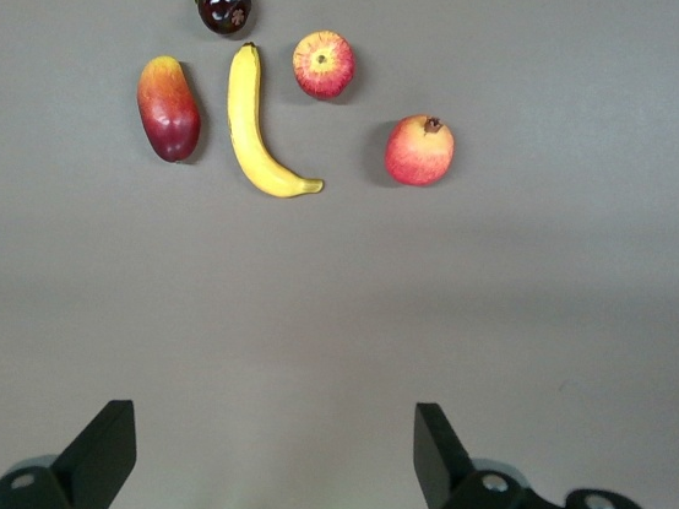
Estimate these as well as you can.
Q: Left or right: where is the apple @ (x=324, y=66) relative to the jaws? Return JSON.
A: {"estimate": "right"}
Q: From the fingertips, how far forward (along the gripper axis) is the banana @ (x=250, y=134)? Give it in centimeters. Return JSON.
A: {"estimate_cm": 41.0}
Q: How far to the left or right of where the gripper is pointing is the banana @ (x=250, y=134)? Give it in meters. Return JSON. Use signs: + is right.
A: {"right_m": -0.053}
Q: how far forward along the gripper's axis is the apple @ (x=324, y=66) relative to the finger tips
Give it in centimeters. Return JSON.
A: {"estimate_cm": 36.9}
